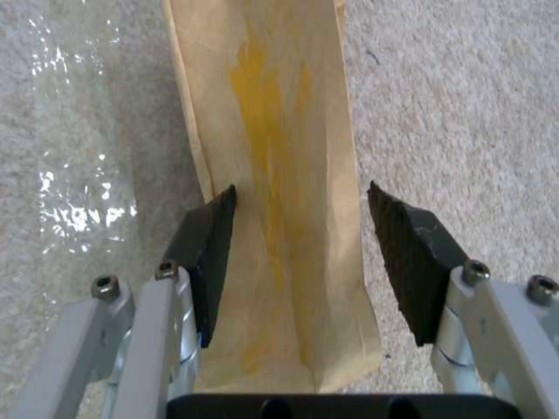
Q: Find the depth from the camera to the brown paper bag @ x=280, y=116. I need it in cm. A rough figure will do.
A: I'd say 12 centimeters.
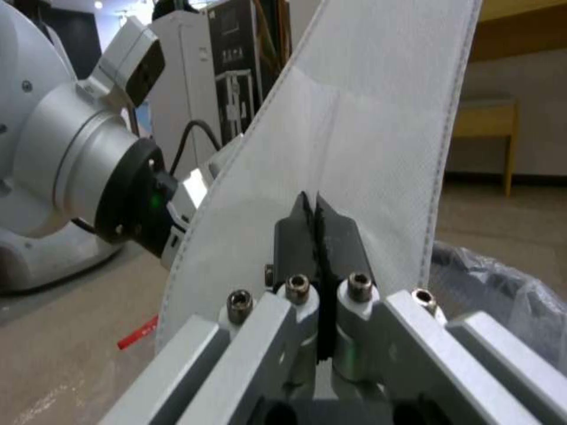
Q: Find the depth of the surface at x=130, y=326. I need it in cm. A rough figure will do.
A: I'd say 98 centimeters.
